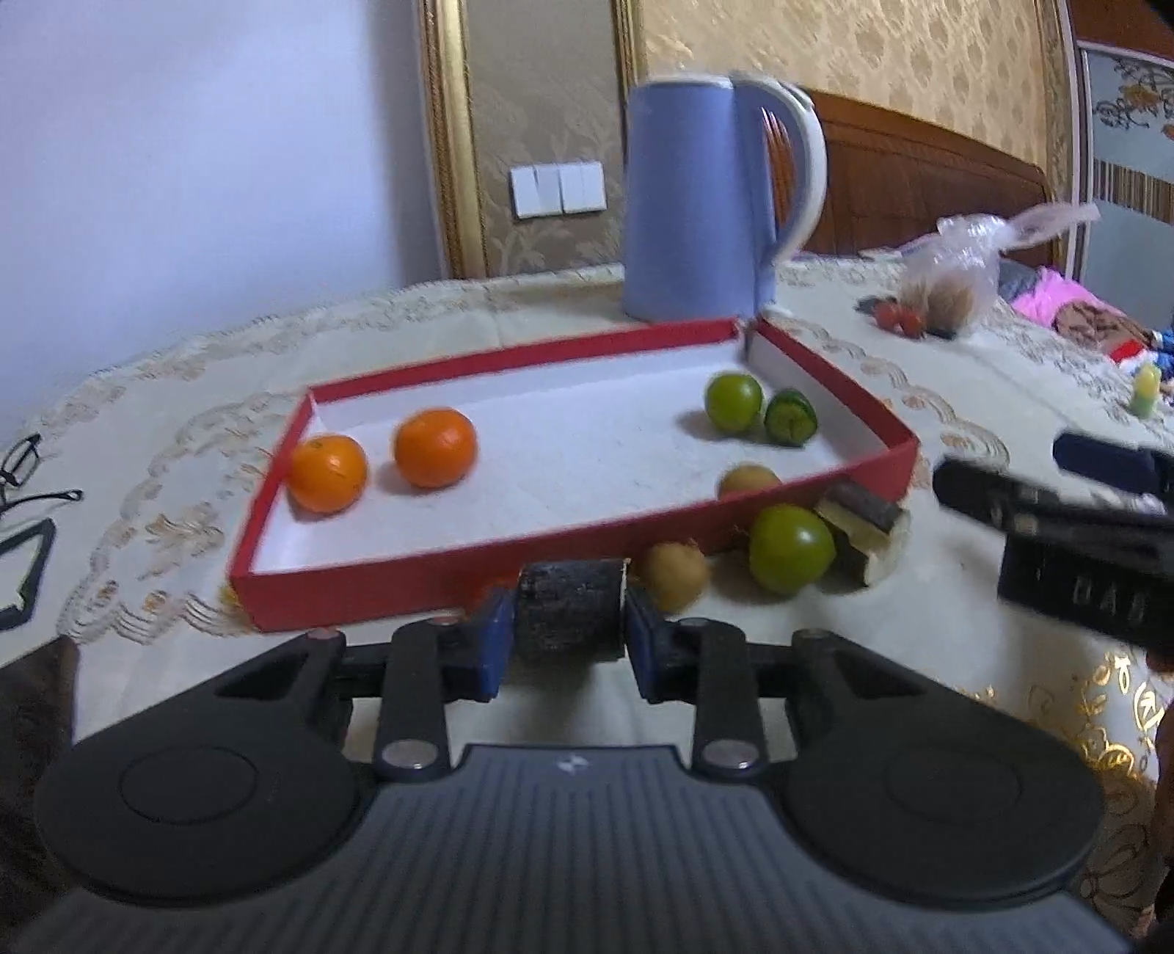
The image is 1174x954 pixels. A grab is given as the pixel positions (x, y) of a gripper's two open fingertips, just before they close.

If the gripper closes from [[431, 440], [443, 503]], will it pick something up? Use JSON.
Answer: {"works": true}

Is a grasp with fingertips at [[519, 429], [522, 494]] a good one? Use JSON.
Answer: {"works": false, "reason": "misses"}

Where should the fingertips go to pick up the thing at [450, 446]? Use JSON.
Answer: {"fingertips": [[384, 479], [496, 461]]}

